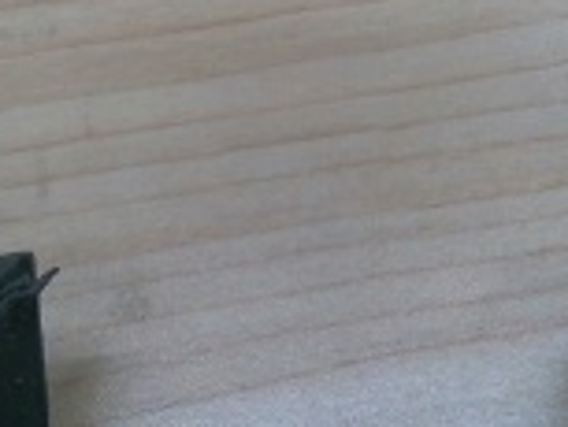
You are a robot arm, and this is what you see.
How far from the camera would you say the point at 38,72 is? Measure in mm. Digits only.
135

How far from the camera would you say the point at 265,243 is? Measure in mm. Digits only.
120

How far from the camera would you say the point at 76,176 is? Measure in mm. Digits only.
125

How far from the camera would you say the point at 302,64 is? Measure in mm. Digits only.
137

How far from the camera would you say the point at 239,235 is? Measure in mm. Digits only.
121

